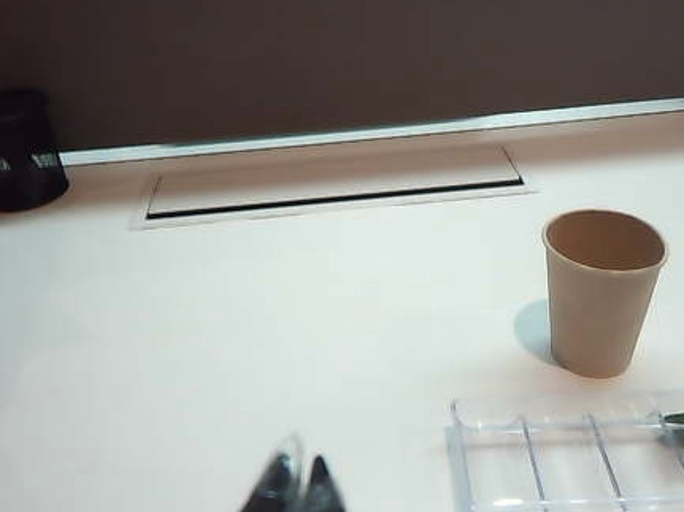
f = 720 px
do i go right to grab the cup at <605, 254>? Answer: Yes.
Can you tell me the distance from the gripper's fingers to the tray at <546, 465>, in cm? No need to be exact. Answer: 36cm.
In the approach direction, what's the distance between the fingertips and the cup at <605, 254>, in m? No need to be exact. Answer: 0.35m.
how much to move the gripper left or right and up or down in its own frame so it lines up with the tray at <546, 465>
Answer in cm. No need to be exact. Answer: 11cm to the right; 26cm down.
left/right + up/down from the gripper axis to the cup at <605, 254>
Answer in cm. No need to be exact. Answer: 17cm to the right; 20cm down.
